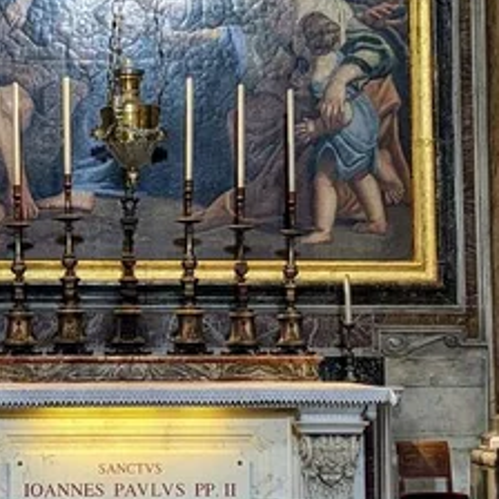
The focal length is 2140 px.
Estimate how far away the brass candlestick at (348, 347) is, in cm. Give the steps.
Opposite edges: (347, 322), (349, 382)
True size ~ 37.3 cm
Size in the image = sqrt((349 - 347)**2 + (382 - 322)**2) = 60 px
Depth = focal length * true size / size in the image = 2140 * 37.3 / 60 = 1330.4 cm
